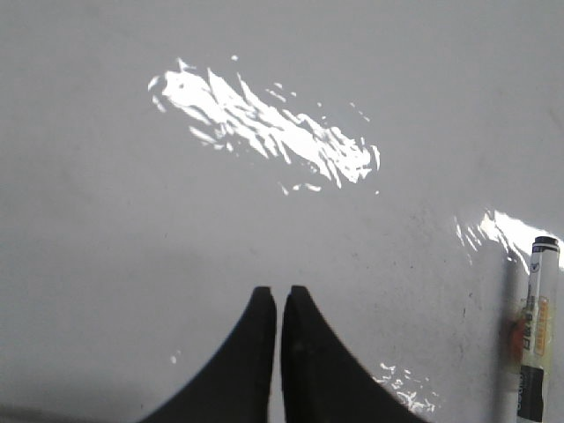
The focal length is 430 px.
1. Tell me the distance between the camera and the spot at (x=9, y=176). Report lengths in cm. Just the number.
17.5
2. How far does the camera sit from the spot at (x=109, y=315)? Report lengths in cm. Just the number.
18.5
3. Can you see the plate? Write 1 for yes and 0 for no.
0
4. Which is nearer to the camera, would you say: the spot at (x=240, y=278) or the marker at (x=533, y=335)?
spot at (x=240, y=278)
